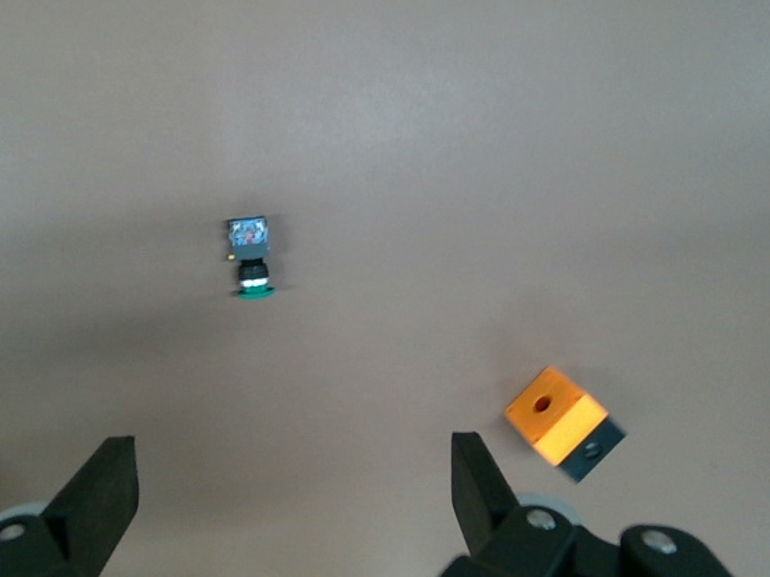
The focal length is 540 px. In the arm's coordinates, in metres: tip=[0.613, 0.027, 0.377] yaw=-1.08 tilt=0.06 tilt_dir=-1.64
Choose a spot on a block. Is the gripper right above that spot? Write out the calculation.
Block: at (565, 425)
Spot straight below the gripper: (295, 251)
Offset right in the picture ≈ 0.258 m
Offset up in the picture ≈ -0.167 m
Picture right, in the arm's axes = (cos(yaw), sin(yaw)) = (cos(-1.08), sin(-1.08)) = (0.471, -0.882)
Picture up, in the arm's axes = (-sin(yaw), cos(yaw)) = (0.882, 0.471)
Move = offset right × picture right + offset up × picture up = 0.258 × (0.471, -0.882) + (-0.167) × (0.882, 0.471) = (-0.026, -0.306) m
Goal = tip + move = (0.613, 0.027) + (-0.026, -0.306) = (0.587, -0.279) m
Length of the move = √((-0.026)² + (-0.306)²) = 0.307 m
Lined up (within 0.02 m)? 0.307 ≥ 0.02, so no
